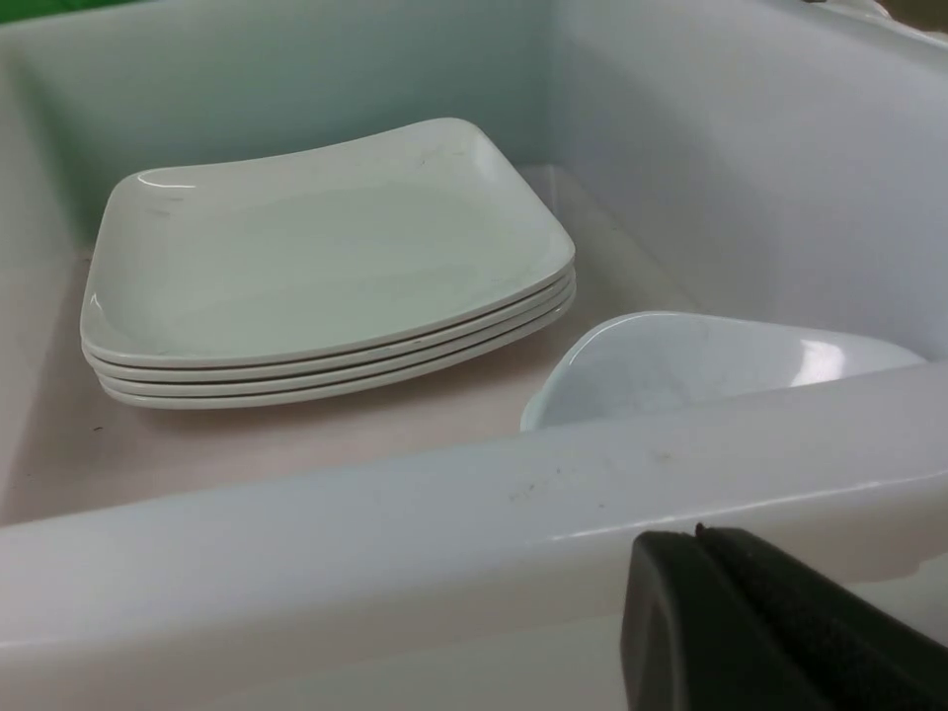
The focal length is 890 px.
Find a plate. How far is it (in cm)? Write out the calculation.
Position in the image: (320, 253)
Opposite edges: (86, 290), (545, 208)
Size in pixels = √((545 − 86)² + (290 − 208)²) = 466 px
True size ≈ 23.1 cm
Depth = focal length × true size ÷ size in pixels = 890 × 23.1 ÷ 466 = 44.1 cm
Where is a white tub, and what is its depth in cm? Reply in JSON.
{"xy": [746, 136], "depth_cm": 38.0}
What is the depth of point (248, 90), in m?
0.564
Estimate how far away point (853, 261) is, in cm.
32.3
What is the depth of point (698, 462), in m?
0.130
